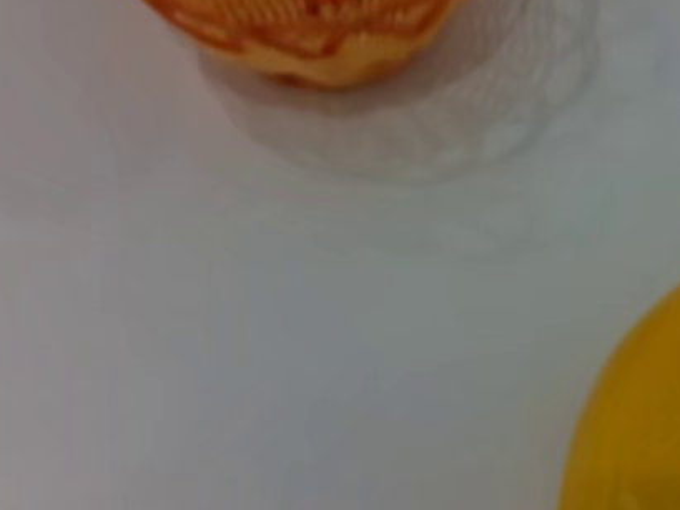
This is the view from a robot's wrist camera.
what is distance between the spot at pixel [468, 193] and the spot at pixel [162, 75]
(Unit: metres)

~0.101 metres

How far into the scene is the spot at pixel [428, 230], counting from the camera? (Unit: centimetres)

~25.9 centimetres

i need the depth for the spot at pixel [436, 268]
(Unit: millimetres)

~252 millimetres

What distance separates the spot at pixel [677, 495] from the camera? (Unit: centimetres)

~19.5 centimetres

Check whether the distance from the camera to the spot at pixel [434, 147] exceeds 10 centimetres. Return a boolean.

true

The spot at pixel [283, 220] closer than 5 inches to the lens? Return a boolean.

false

